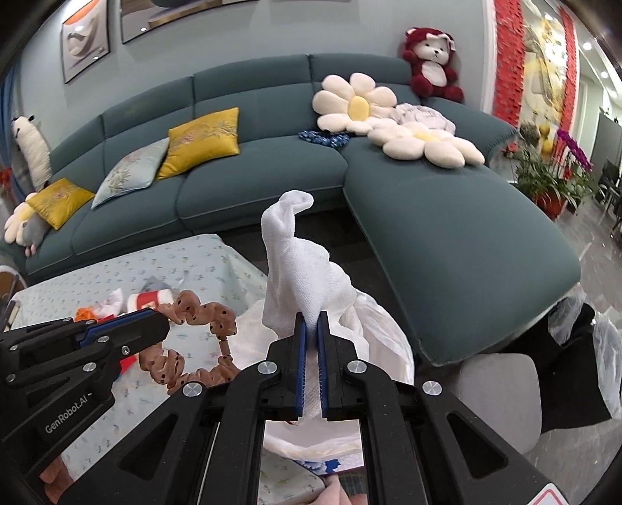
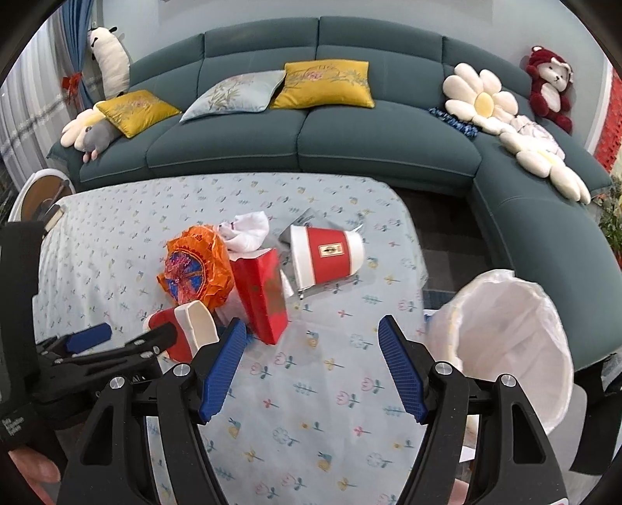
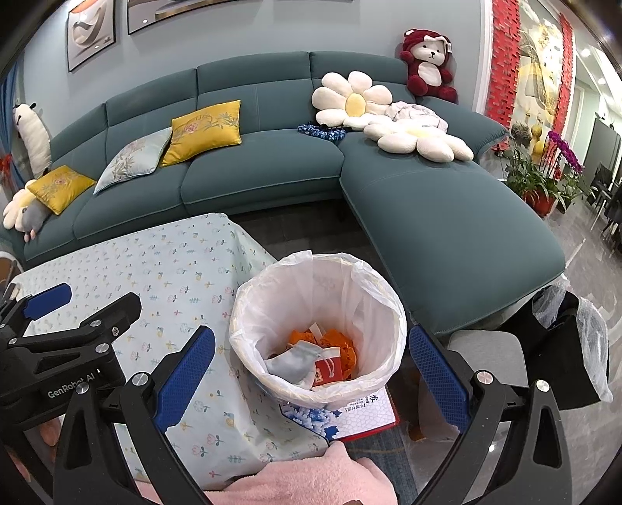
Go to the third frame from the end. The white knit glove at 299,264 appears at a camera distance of 0.128 m.
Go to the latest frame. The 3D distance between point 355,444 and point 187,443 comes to 0.531 m.
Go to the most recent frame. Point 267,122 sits 1.199 m from the camera.
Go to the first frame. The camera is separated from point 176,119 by 1.086 m.
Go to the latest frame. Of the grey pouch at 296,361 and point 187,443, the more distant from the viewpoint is the grey pouch at 296,361.
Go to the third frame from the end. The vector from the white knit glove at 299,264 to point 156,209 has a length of 0.966 m.
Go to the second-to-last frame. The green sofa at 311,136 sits 0.759 m from the camera.
